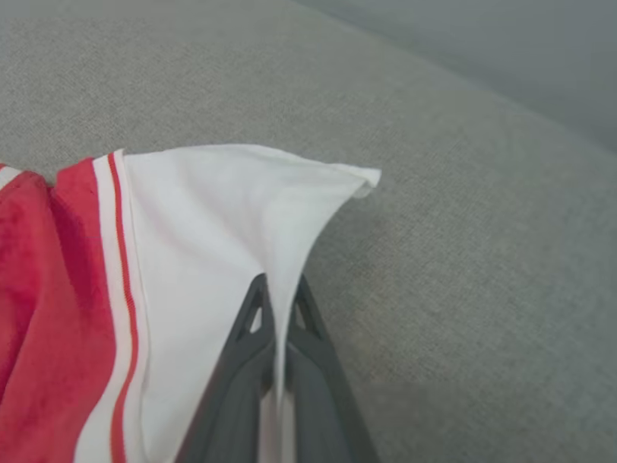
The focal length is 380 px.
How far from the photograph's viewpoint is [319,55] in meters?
0.21

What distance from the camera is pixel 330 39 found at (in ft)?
0.71

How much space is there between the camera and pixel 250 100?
0.642 feet

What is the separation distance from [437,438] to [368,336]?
0.120 ft

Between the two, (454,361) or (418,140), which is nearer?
(454,361)

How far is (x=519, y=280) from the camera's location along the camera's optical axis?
0.14 m

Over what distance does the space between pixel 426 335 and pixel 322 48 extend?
6.40 inches

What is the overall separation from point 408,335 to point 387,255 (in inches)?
1.23

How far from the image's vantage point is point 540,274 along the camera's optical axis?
0.453 ft

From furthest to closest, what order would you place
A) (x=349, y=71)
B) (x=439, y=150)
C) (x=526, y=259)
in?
(x=349, y=71)
(x=439, y=150)
(x=526, y=259)

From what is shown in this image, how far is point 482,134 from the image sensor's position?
0.563 feet

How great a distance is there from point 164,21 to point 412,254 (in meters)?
0.22

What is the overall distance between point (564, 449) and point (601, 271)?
0.06 meters

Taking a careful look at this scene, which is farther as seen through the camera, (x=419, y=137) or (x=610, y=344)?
(x=419, y=137)

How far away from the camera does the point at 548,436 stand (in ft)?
0.38

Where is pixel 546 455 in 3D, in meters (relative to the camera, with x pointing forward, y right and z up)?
(0.112, 0.070, -0.066)

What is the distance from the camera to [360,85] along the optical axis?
0.19 meters

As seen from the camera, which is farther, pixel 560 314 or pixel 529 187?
pixel 529 187

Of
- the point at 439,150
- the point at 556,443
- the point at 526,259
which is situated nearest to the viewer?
the point at 556,443

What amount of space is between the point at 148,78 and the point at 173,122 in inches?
1.62

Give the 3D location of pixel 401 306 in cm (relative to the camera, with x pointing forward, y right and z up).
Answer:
(13.6, 3.3, -2.7)

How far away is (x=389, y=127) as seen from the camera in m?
0.18

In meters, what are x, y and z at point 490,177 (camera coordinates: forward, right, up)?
(0.159, 0.073, 0.022)
